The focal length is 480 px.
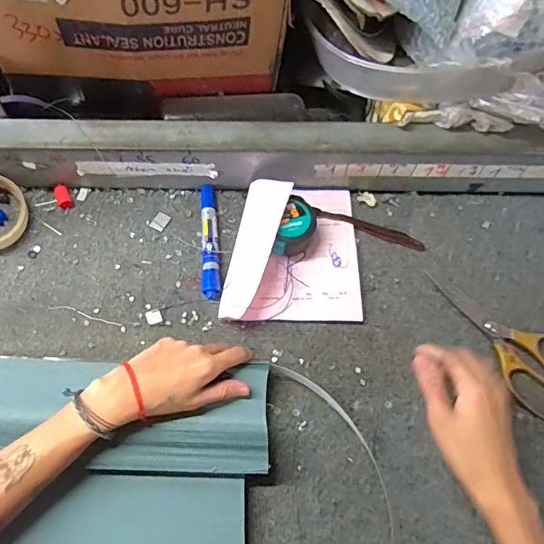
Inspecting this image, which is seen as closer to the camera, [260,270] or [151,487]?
[151,487]

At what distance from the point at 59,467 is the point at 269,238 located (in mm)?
290

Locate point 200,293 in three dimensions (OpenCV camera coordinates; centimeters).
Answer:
(-7.9, 2.3, 51.6)

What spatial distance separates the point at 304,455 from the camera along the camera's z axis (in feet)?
1.531

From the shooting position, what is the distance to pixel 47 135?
0.472 metres

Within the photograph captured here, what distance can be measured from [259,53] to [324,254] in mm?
229

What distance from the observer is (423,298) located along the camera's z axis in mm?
549

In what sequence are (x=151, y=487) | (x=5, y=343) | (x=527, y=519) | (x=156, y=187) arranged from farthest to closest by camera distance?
(x=156, y=187) → (x=5, y=343) → (x=151, y=487) → (x=527, y=519)

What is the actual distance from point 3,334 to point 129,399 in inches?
7.30

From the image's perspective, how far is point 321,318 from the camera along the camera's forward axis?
52.1cm

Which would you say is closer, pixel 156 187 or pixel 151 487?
pixel 151 487

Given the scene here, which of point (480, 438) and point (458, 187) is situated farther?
point (458, 187)

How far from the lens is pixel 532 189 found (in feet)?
1.977

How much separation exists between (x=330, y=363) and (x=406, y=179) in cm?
23.6

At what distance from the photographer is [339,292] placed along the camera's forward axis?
53.2 centimetres

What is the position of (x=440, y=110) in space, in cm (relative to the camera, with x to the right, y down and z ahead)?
(17.2, -16.8, 52.4)

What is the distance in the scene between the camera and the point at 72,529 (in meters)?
0.387

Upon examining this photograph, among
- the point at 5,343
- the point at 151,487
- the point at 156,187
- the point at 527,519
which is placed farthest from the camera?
the point at 156,187

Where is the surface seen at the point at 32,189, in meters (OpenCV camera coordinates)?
(-0.288, -0.099, 0.541)

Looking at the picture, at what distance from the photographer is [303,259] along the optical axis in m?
0.550

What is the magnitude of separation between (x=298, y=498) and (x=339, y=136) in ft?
1.199

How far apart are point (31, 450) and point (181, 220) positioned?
0.287 metres

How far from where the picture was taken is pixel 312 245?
0.555 meters
